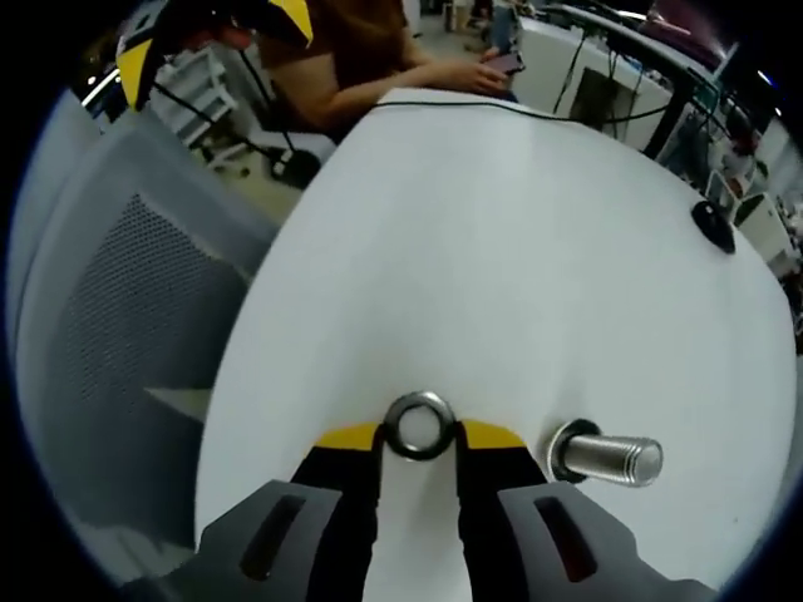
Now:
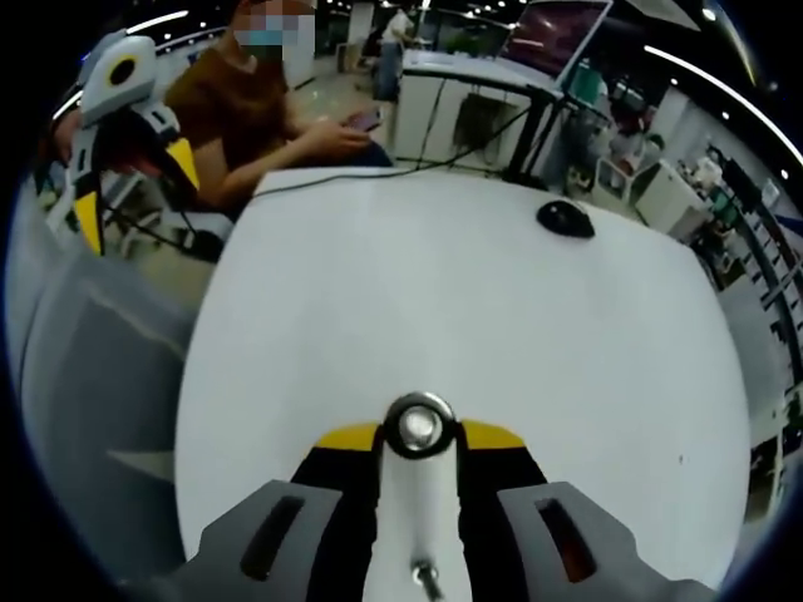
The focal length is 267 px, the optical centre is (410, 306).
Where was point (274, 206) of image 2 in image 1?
[399, 120]
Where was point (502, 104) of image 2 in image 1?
[623, 91]
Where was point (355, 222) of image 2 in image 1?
[513, 155]
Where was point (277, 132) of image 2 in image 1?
[395, 63]
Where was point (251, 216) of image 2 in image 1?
[367, 129]
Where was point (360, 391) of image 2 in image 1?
[514, 385]
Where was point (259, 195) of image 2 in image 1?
[383, 105]
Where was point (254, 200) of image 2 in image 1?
[374, 111]
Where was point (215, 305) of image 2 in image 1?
[306, 220]
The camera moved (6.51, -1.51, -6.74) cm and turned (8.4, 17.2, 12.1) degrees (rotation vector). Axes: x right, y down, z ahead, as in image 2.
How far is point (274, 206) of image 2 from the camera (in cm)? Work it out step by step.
Match in image 1: (399, 120)
Lens distortion: too large to triangulate
Depth: about 30.6 cm
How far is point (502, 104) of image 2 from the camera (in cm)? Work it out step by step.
Match in image 1: (623, 91)
Lens distortion: too large to triangulate
Depth: about 143.9 cm
